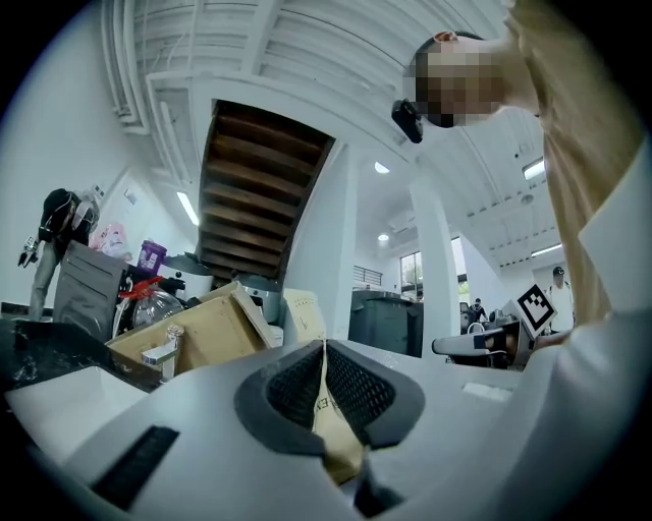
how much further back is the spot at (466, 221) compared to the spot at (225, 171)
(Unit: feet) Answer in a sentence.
It's 2.6 ft farther away.
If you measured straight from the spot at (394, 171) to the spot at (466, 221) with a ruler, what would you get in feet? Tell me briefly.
About 6.4 ft apart.
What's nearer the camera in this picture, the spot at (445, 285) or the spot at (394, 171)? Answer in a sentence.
The spot at (445, 285) is closer.
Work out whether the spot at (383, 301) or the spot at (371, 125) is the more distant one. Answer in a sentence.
I'd go with the spot at (371, 125).
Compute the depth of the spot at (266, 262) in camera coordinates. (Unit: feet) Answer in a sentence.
I'd say 7.5 ft.
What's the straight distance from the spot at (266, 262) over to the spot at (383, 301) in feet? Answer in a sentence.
The distance is about 6.1 ft.
